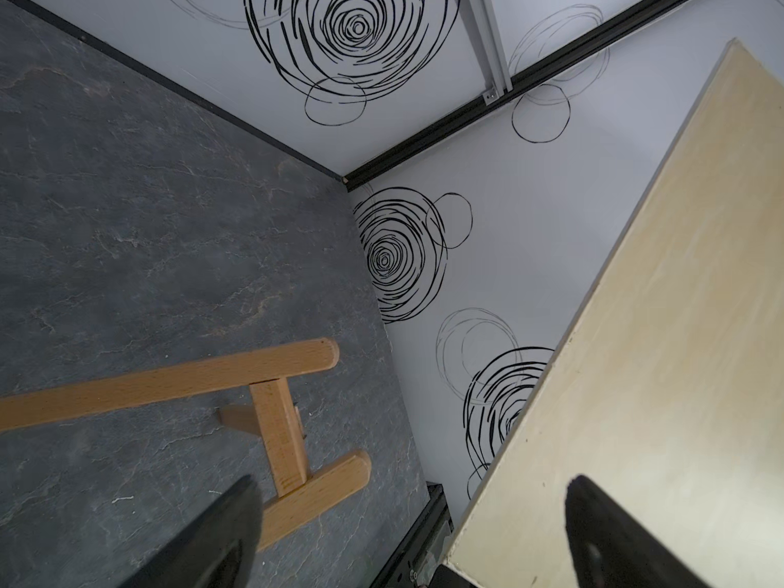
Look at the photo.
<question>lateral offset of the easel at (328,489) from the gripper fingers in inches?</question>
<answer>Just about 2.0 inches left.</answer>
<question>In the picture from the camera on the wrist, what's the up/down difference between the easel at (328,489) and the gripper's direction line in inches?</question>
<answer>Should be 3.8 inches down.</answer>
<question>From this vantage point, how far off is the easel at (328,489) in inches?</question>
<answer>Maybe 7.8 inches.</answer>
